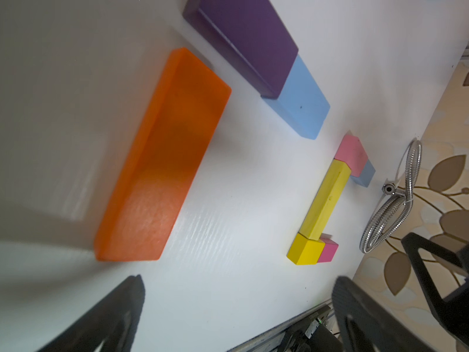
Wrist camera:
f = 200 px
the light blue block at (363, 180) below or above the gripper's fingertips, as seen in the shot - Above
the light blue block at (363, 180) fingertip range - 25.1 cm
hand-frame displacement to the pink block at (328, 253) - Right 12.6 cm / down 12.9 cm / forward 13.8 cm
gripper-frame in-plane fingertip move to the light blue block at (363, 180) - Right 17.3 cm / down 4.1 cm
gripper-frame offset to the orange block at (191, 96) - Left 2.1 cm / up 7.8 cm / forward 2.8 cm
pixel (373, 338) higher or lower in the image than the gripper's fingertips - Lower
